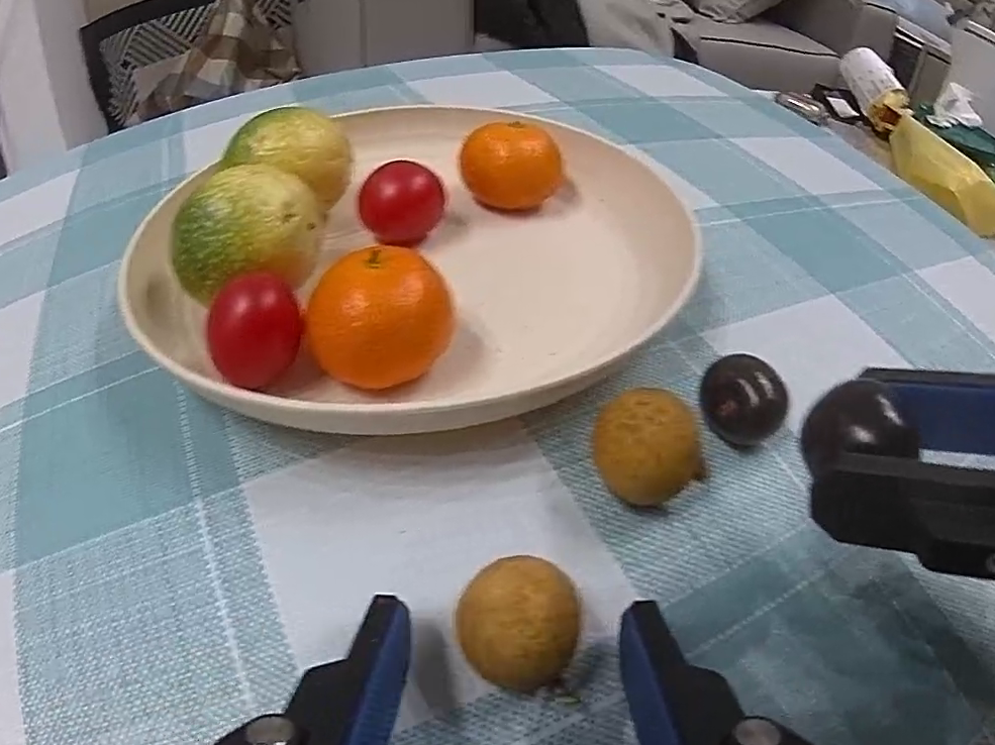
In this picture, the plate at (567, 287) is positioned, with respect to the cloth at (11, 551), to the right.
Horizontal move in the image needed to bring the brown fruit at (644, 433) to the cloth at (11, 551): left.
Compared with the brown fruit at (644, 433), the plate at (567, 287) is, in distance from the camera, farther.
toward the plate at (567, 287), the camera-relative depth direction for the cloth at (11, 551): farther
